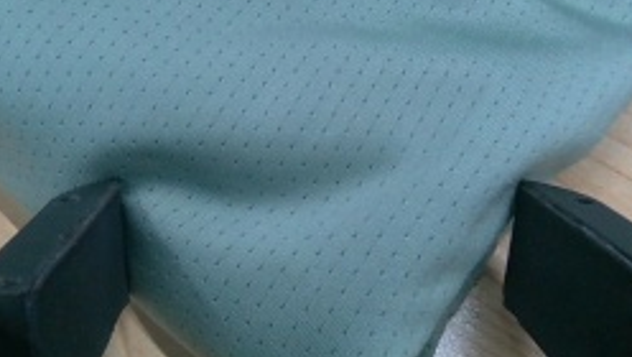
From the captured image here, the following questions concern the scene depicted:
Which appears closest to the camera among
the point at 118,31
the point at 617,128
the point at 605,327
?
the point at 605,327

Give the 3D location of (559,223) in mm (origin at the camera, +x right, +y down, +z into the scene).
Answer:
(33, 6, 79)

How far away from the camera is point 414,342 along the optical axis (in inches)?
3.04

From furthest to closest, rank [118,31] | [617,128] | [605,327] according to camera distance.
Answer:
[617,128]
[118,31]
[605,327]

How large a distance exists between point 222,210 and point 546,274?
48 millimetres

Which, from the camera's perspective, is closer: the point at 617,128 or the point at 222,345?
the point at 222,345

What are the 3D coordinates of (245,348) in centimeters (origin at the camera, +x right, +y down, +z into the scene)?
(-1.0, 2.4, 7.8)

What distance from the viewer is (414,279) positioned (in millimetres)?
79

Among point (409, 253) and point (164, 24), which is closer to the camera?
point (409, 253)

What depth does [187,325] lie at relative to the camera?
8.2 centimetres

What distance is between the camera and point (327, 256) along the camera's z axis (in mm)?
78

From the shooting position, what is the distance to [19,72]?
86 millimetres

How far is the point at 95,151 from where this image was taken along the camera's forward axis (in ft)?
0.275

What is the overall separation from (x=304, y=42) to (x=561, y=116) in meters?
0.045

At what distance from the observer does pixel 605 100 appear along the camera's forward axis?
0.094 m

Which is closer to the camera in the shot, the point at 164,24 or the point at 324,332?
the point at 324,332

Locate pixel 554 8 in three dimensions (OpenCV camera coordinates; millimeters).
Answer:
(42, -30, 101)

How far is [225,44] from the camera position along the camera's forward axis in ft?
0.328

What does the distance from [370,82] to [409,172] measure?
1.6 cm

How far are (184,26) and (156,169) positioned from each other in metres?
0.031

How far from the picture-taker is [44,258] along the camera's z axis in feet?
0.207

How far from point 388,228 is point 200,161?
0.030 meters
